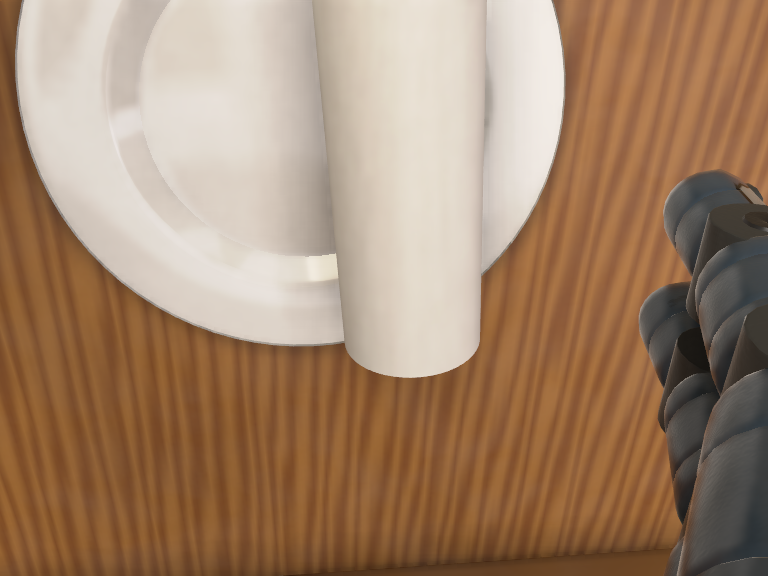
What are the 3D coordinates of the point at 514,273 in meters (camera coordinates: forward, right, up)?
(0.413, 0.077, 0.009)

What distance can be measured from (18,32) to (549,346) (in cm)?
33.3

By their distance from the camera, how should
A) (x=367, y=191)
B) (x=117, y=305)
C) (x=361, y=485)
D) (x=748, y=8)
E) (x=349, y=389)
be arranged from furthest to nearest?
(x=361, y=485) > (x=349, y=389) > (x=117, y=305) > (x=748, y=8) > (x=367, y=191)

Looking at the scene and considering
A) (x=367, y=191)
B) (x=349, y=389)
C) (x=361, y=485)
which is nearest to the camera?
(x=367, y=191)

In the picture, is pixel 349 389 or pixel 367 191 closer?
pixel 367 191

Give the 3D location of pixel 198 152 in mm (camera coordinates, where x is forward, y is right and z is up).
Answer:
(355, -94, 69)

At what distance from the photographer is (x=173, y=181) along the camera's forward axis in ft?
1.183

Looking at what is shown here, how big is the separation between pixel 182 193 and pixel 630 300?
27.2 centimetres

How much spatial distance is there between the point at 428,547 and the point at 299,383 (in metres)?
0.182

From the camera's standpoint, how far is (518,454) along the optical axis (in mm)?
486

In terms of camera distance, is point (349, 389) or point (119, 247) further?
point (349, 389)

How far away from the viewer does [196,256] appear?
372 millimetres

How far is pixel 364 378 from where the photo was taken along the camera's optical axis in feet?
1.447

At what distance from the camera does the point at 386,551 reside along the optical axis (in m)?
0.522

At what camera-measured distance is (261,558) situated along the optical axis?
513 mm

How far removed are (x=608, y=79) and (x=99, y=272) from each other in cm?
29.2

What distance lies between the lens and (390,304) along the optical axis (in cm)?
31.4

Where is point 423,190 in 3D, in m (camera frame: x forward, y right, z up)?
(0.286, 0.016, 0.040)

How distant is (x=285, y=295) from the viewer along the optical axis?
0.388 m

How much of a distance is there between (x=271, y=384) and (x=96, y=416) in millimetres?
111

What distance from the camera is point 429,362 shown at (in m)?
0.329

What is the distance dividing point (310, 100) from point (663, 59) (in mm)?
182

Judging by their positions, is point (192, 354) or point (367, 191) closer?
point (367, 191)
